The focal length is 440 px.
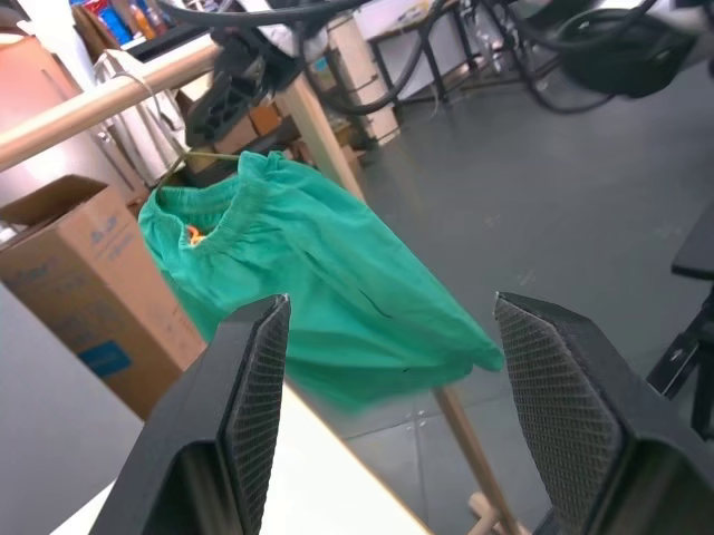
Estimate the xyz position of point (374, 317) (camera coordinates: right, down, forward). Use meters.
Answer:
(0.018, 0.045, 0.424)

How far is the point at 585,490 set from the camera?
6.9cm

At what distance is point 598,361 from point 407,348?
14.52 inches

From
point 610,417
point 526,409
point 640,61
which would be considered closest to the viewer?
point 610,417

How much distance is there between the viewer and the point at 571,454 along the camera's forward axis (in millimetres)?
73

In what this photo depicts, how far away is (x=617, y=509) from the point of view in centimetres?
6.3

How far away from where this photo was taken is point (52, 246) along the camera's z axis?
3.642 ft

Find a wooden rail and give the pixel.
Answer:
(100,100)

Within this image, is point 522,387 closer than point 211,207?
Yes

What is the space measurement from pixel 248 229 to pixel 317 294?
8.9 cm

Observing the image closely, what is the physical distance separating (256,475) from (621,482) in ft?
0.183

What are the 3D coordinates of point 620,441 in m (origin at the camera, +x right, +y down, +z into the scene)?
(0.036, 0.024, 0.060)

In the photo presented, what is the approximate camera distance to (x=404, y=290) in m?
0.403

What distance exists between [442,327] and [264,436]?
1.146 ft

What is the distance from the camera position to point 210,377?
7.0 centimetres

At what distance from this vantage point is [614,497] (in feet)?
0.208

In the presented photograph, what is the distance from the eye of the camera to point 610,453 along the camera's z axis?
61 mm

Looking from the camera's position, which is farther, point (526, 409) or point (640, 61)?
point (640, 61)
